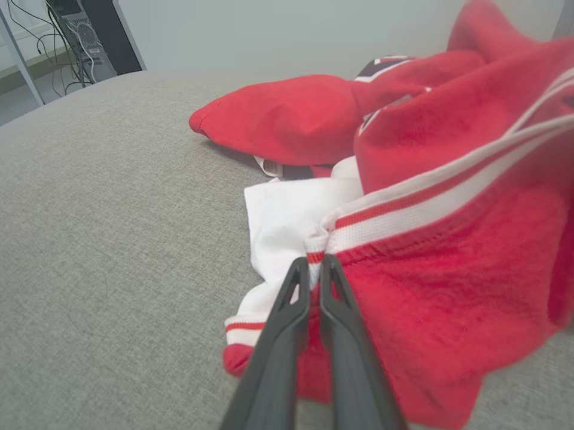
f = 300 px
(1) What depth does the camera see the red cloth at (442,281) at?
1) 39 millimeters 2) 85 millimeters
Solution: 2
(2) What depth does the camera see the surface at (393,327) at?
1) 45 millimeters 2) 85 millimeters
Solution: 2
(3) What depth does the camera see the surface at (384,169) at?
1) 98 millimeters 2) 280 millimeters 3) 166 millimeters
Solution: 1
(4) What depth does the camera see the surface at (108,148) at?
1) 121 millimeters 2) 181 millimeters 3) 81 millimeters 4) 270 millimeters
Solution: 4
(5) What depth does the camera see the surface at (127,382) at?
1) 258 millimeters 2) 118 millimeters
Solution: 2
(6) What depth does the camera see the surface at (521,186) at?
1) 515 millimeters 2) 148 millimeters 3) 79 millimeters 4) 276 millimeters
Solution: 3
